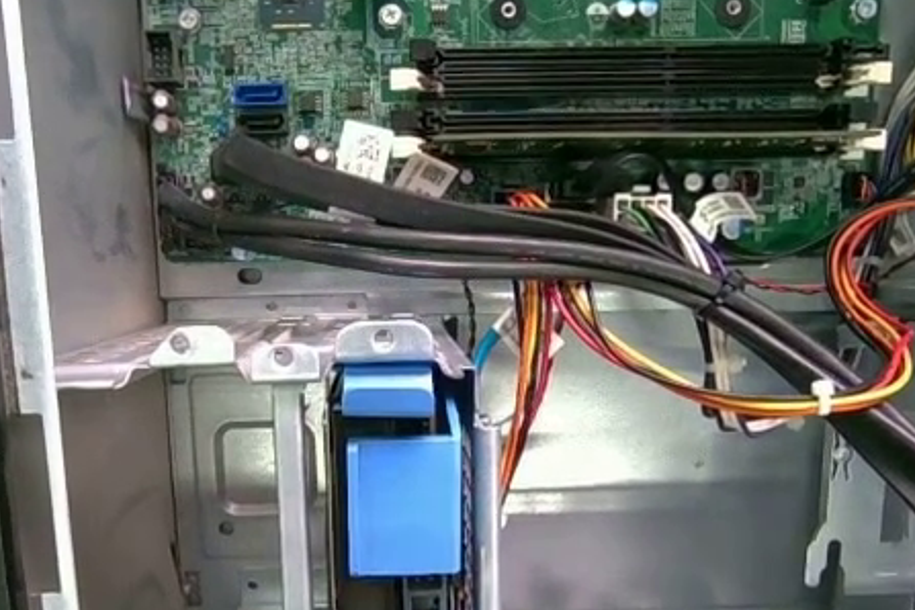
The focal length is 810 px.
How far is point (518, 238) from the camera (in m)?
0.213
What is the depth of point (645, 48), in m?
0.264
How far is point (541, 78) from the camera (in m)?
0.262
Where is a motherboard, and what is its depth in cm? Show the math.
Pixel: (582, 56)
Opposite edges: (148, 81), (881, 81)
Apparent span = 881 - 148 = 733 px
Real span ≈ 23.5 cm
Depth = focal length · real span / apparent span = 810 · 23.5 / 733 = 26.0 cm
